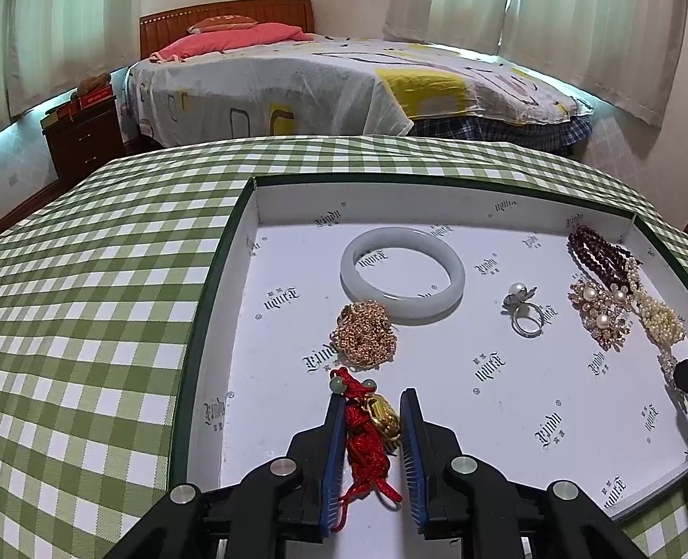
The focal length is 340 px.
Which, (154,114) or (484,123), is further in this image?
(154,114)

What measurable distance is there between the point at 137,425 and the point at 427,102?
56.4 cm

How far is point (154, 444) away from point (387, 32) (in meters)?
2.358

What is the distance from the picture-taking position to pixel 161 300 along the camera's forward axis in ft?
0.566

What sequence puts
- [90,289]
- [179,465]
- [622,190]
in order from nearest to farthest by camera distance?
[179,465], [90,289], [622,190]

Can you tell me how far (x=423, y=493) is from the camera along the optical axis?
6.3 cm

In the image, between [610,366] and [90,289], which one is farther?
[90,289]

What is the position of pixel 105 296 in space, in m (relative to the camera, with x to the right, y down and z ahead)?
(-0.154, 0.005, 0.175)

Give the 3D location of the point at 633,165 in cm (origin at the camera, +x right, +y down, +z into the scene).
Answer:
(138.5, -62.7, 110.7)

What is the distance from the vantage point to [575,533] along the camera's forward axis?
3.9 cm

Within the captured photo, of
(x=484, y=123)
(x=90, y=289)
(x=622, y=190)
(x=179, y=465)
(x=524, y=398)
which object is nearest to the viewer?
(x=179, y=465)

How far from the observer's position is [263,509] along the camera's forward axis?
0.186ft

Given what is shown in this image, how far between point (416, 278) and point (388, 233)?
0.035 meters

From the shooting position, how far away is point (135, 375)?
0.449 feet

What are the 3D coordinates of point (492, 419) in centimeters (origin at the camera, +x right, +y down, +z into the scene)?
(6.3, 5.9, 12.3)

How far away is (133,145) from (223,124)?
58.55 inches

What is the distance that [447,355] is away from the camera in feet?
0.486

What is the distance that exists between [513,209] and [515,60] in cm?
169.4

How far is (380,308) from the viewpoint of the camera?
15.7 centimetres

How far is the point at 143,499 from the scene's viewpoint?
94 mm

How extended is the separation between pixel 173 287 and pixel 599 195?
0.541 metres

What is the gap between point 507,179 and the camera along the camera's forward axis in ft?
0.941

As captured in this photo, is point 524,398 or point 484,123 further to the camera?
point 484,123
